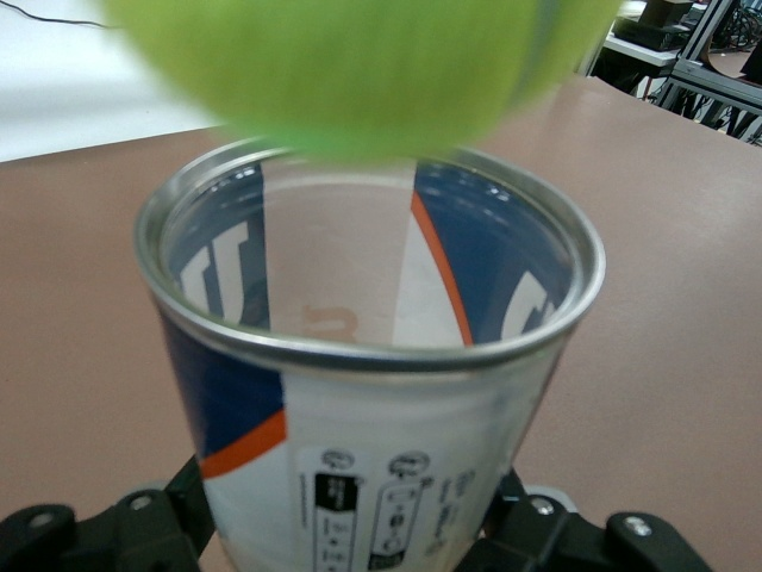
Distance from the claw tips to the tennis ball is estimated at 126 millimetres.
